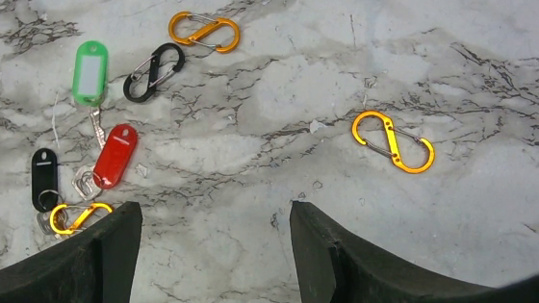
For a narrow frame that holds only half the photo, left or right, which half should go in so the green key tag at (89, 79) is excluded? right
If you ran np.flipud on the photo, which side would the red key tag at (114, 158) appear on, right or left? left
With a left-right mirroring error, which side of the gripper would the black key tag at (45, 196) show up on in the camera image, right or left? right
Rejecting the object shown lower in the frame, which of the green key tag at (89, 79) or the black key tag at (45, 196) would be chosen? the green key tag
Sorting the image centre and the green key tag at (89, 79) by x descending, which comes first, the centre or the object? the centre
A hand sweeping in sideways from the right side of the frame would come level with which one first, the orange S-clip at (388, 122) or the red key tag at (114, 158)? the orange S-clip
